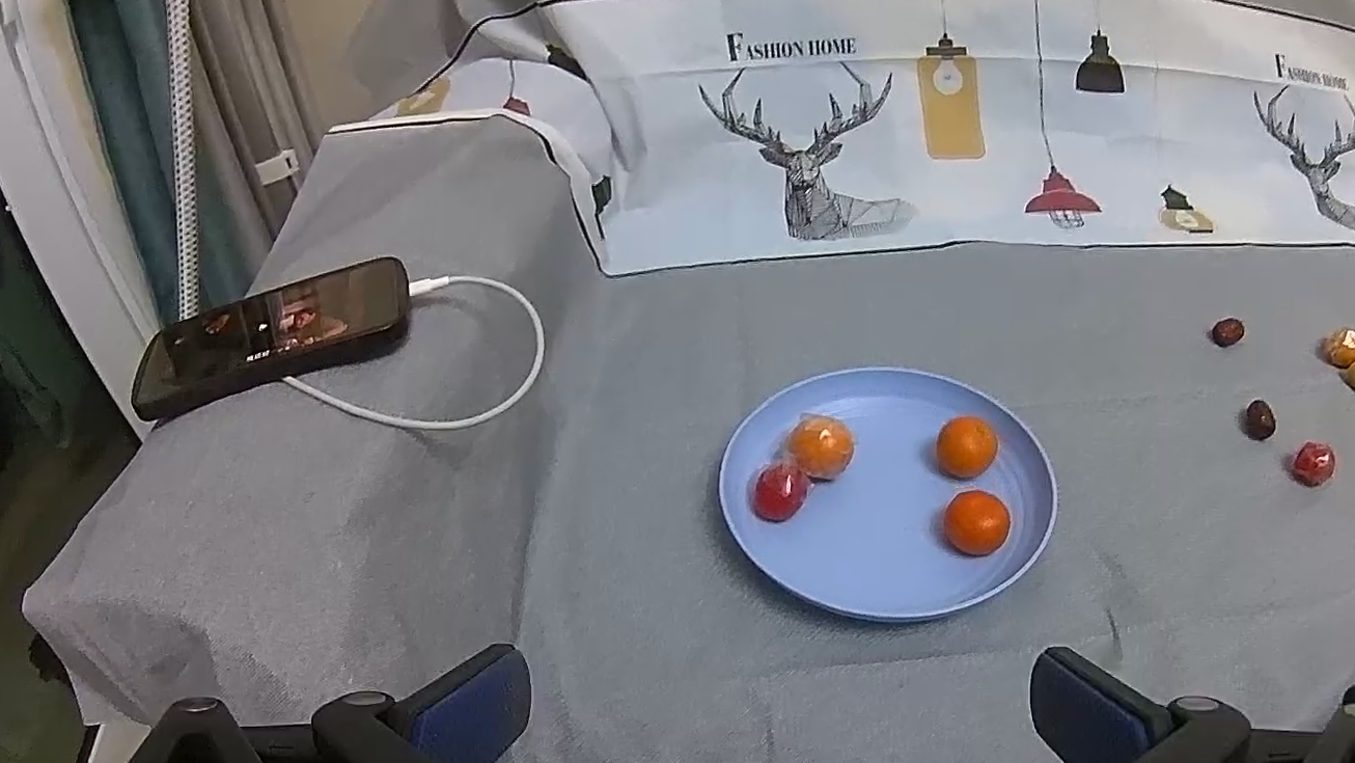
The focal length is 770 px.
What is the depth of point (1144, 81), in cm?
69.5
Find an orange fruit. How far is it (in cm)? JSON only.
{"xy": [977, 520], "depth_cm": 42.9}
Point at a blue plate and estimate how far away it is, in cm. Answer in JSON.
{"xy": [868, 553], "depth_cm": 44.4}
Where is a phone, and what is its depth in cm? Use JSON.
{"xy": [343, 315], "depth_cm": 34.7}
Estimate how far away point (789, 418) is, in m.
0.508
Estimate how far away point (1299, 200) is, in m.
0.713
